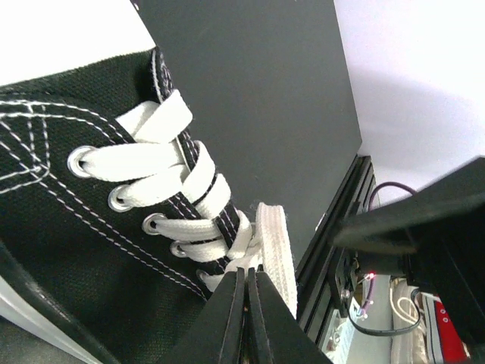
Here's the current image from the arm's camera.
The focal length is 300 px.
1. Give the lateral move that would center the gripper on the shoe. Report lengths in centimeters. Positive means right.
-4.0
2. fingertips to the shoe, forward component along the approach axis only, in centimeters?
1.0
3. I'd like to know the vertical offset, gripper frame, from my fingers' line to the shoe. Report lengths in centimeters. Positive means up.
1.5
